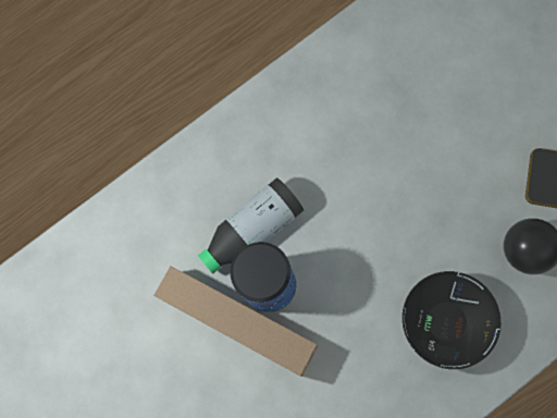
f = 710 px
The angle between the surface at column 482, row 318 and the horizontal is 40 degrees.
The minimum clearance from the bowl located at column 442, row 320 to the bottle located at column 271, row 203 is 6.3 in.
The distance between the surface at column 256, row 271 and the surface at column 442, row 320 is 9.7 in.
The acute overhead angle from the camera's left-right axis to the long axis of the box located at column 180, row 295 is 28 degrees.
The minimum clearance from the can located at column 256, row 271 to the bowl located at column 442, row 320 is 5.1 in.
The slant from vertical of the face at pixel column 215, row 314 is 90 degrees.
